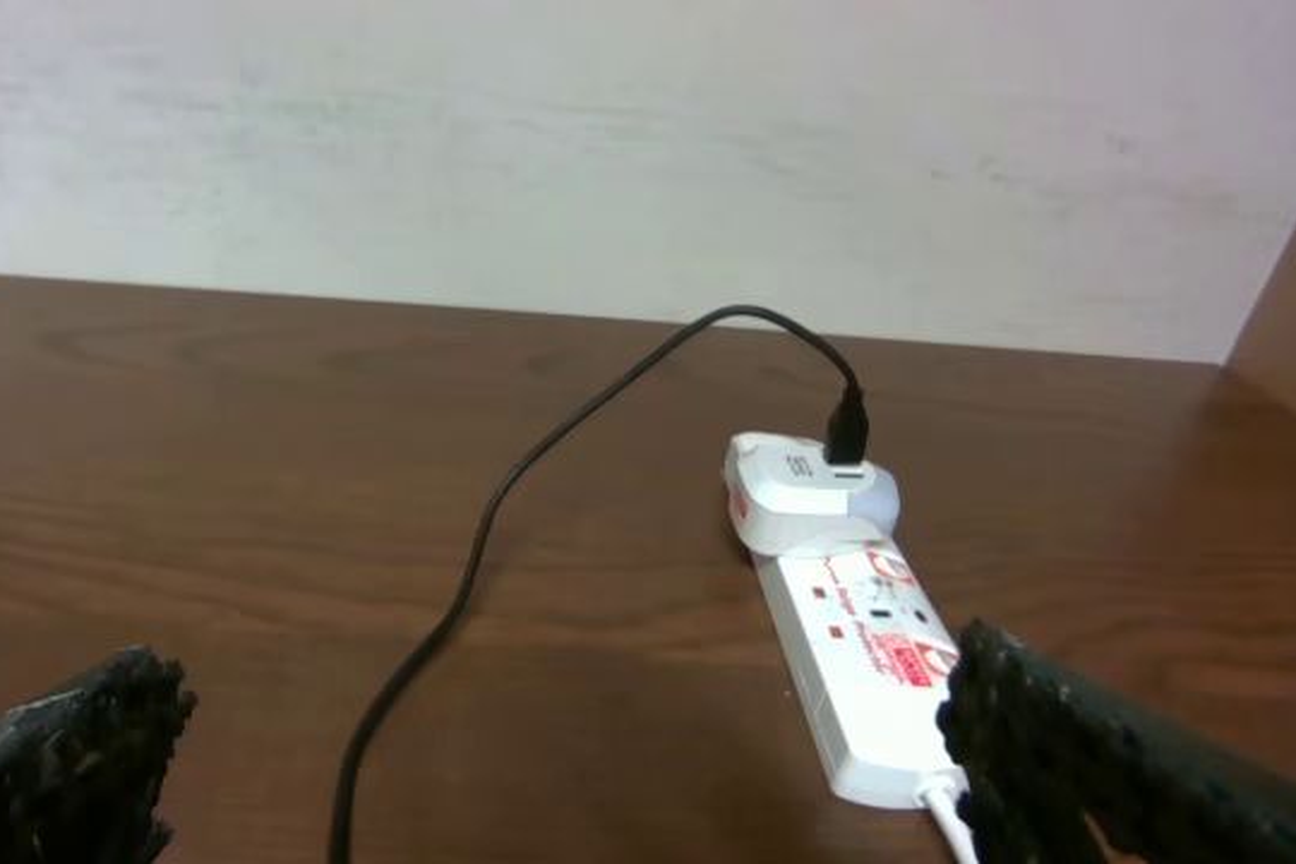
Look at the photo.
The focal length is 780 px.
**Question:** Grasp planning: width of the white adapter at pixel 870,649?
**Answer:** 2.4 inches

